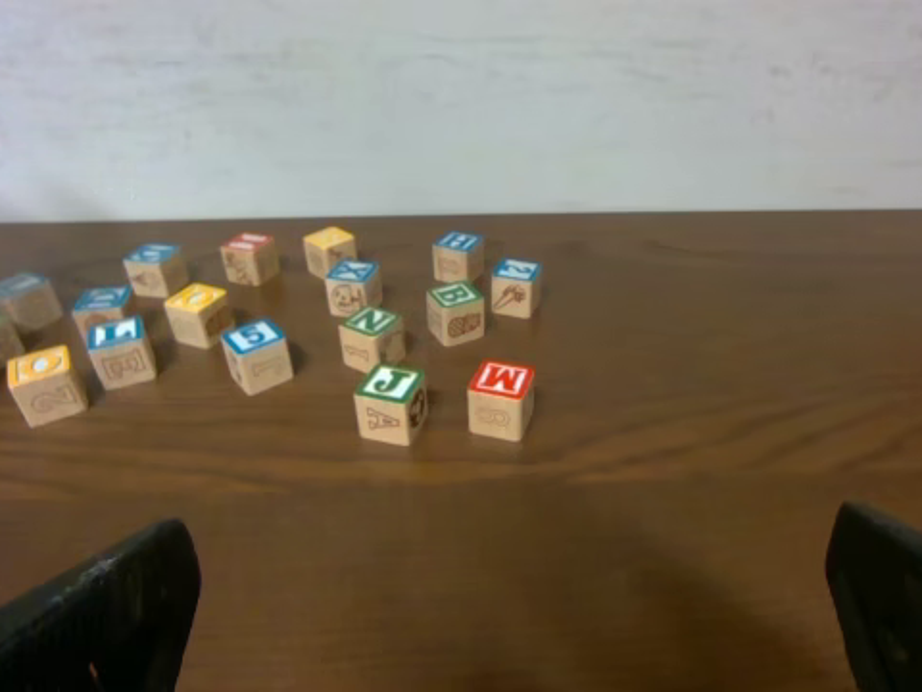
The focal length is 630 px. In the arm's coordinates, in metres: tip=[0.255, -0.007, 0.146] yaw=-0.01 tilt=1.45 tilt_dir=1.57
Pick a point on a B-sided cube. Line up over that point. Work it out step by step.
B-sided cube: pixel (392, 395)
Spot straight below the gripper: below the picture
Gap right in the picture: about -0.059 m
Gap up in the picture: about 0.200 m
Picture right, in the arm's axes = (cos(yaw), sin(yaw)) = (cos(-0.01), sin(-0.01)) = (1.000, -0.010)
Picture up, in the arm's axes = (-sin(yaw), cos(yaw)) = (0.010, 1.000)
Move = gap right * picture right + gap up * picture up = -0.059 * (1.000, -0.010) + 0.200 * (0.010, 1.000) = (-0.057, 0.201) m
Target = tip + move = (0.255, -0.007) + (-0.057, 0.201) = (0.198, 0.194) m
Length of the move = sqrt((-0.057)^2 + 0.201^2) = 0.209 m
Already lined up (within 0.02 m)? 0.209 >= 0.02, so no
